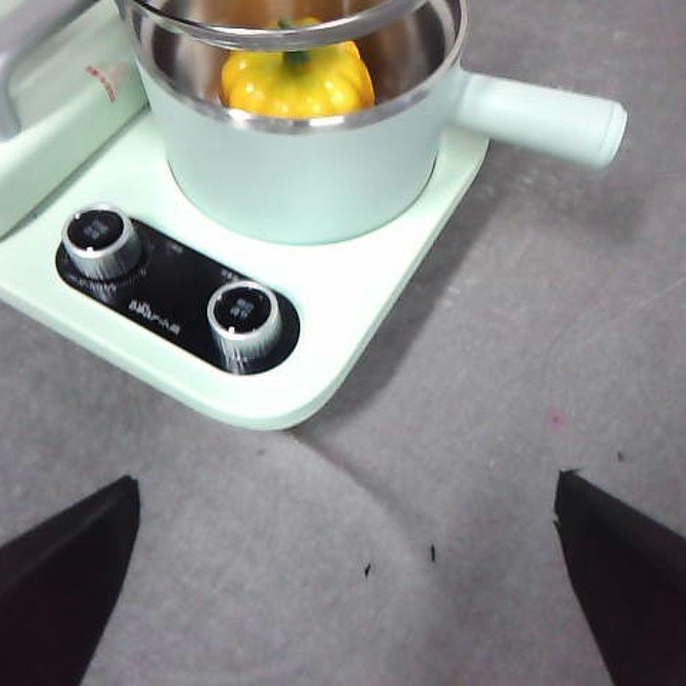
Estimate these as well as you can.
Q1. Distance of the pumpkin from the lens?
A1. 32.6 cm

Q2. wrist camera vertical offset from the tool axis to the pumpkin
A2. up: 7.7 cm

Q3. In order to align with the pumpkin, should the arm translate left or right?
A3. left

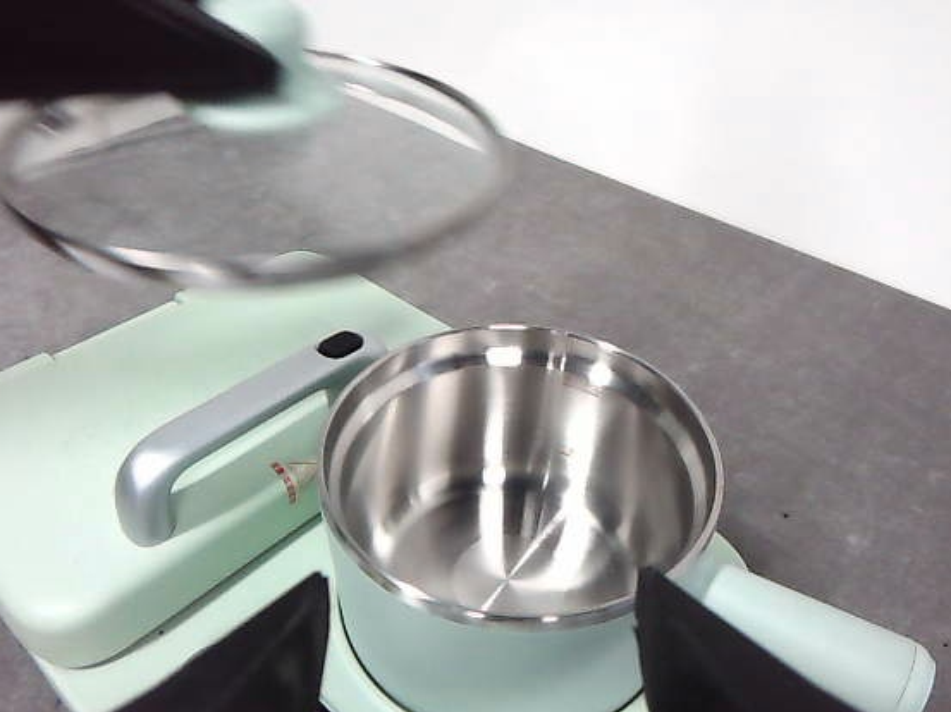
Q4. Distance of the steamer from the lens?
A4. 36.9 cm

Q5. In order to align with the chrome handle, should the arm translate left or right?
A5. left

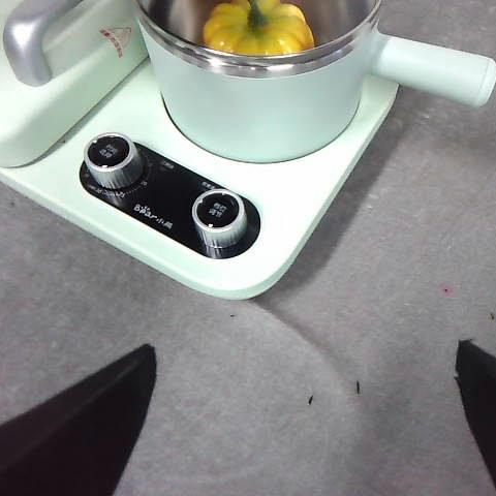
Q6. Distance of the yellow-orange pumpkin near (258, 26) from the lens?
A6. 32.3 cm

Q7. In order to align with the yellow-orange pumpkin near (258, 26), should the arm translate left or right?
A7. left

